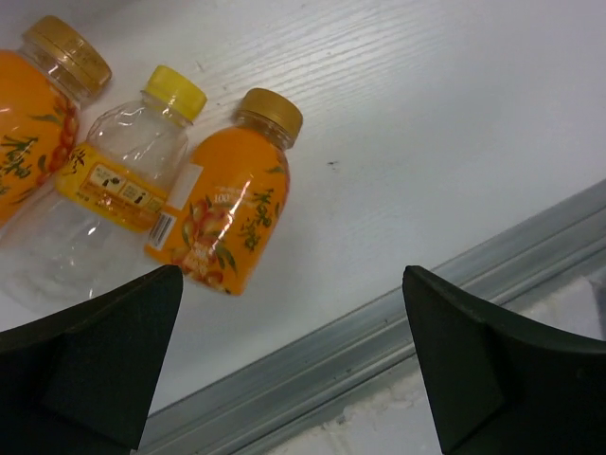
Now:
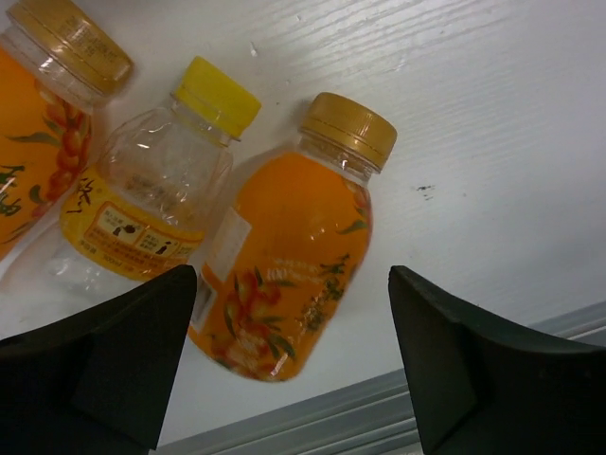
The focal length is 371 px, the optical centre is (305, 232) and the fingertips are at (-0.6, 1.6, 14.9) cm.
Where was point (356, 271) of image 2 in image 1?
[281, 210]
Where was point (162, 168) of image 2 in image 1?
[137, 139]
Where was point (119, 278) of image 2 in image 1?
[107, 221]
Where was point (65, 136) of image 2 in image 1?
[66, 120]
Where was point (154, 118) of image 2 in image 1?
[130, 106]
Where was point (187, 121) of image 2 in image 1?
[154, 108]
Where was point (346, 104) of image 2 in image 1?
[267, 94]
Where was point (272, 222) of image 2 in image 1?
[218, 165]
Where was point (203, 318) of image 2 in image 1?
[164, 238]
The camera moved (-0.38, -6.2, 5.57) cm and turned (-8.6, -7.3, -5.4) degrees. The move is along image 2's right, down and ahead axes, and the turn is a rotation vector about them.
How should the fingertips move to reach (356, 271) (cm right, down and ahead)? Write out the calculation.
In image 1: (281, 210)
Lens distortion: small
Without the rotation = (281, 210) rotated by (8.6, 7.3, 5.4) degrees = (333, 153)
Parallax in y = 153 − 271 = -118 px
Pixels from centre = 153 − 232 = -79 px
Depth = (focal length × move down − pixels from centre × move ahead) ÷ parallax = (371 × (-6.2) − (-79) × 5.57) ÷ (-118) = (-2300.2 − (-440.03)) ÷ (-118) = -1860.17 ÷ (-118) = 15.8 cm
Right of the camera = (x − centre x) × depth ÷ focal length = (356 − 305) × 15.8 ÷ 371 = 2.2 cm
Down from the camera = (y − centre y) × depth ÷ focal length = (271 − 232) × 15.8 ÷ 371 = 1.7 cm
From the fingertips = (right, down, depth) − fingertips = (2.2, 1.7, 15.8) − (-0.6, 1.6, 14.9) = (2.8, 0.1, 0.9) cm
If I closed now, would that point be between the fingertips? maybe
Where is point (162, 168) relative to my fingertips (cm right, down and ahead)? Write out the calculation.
In image 1: (137, 139)
Lens distortion: small
Without the rotation = (137, 139) rotated by (8.6, 7.3, 5.4) degrees = (196, 69)
Parallax in y = 69 − 168 = -99 px
Pixels from centre = 69 − 232 = -163 px
Depth = (focal length × move down − pixels from centre × move ahead) ÷ parallax = (371 × (-6.2) − (-163) × 5.57) ÷ (-99) = (-2300.2 − (-907.91)) ÷ (-99) = -1392.29 ÷ (-99) = 14.1 cm
Right of the camera = (x − centre x) × depth ÷ focal length = (162 − 305) × 14.1 ÷ 371 = -5.4 cm
Down from the camera = (y − centre y) × depth ÷ focal length = (168 − 232) × 14.1 ÷ 371 = -2.4 cm
From the fingertips = (right, down, depth) − fingertips = (-5.4, -2.4, 14.1) − (-0.6, 1.6, 14.9) = (-4.8, -4.0, -0.8) cm
If I closed now, would that point be between the fingertips? no
